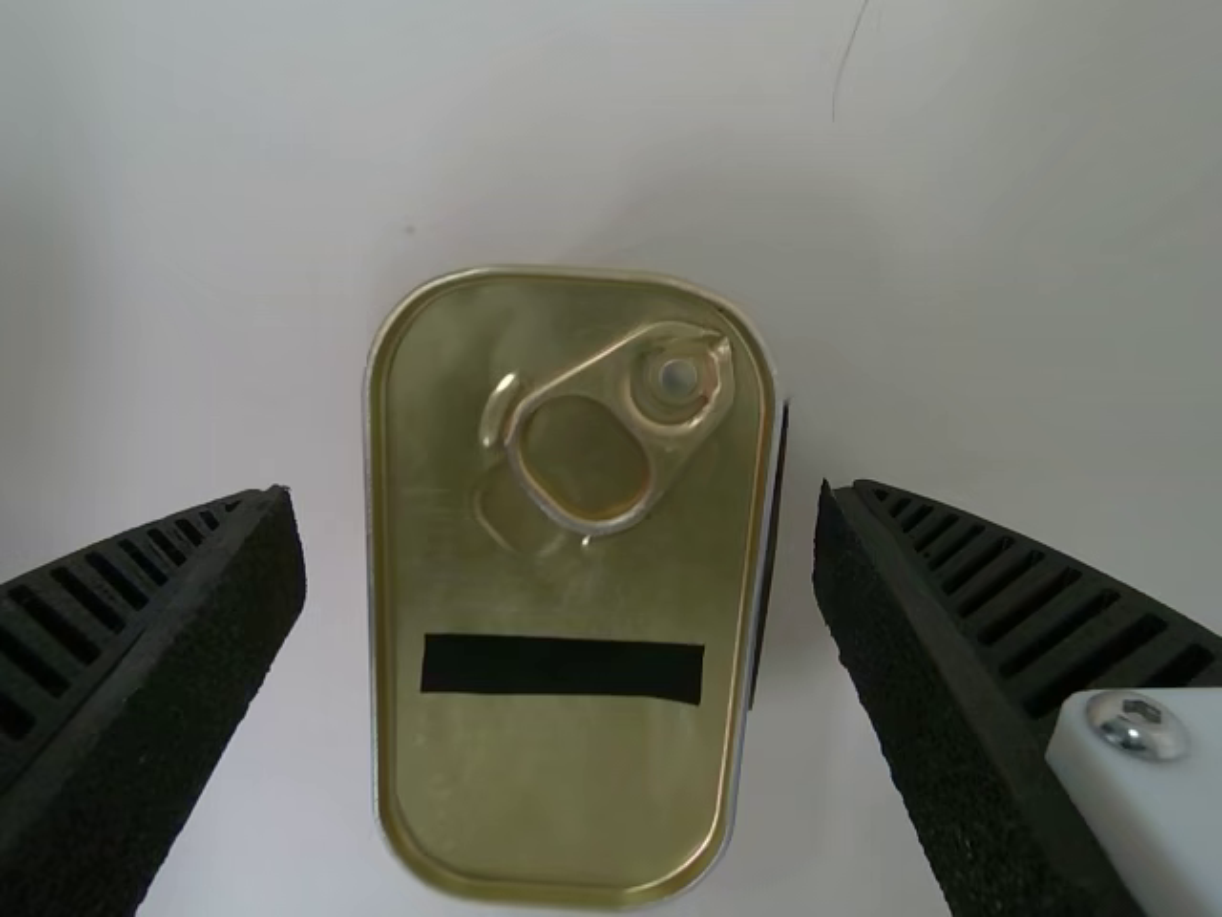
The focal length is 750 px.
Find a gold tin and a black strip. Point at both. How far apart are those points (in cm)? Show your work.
Gold tin: pixel (575, 428), depth: about 10.6 cm
Black strip: pixel (464, 663), depth: about 11.5 cm
Gap across the image: about 4.0 cm
Depth gap = 11.5 - 10.6 = 0.9 cm
Distance = sqrt(gap across the image^2 + depth gap^2) = sqrt(4.0^2 + 0.9^2) = 4.1 cm
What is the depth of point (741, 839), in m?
0.175
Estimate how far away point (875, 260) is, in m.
0.141
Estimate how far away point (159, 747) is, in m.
0.075
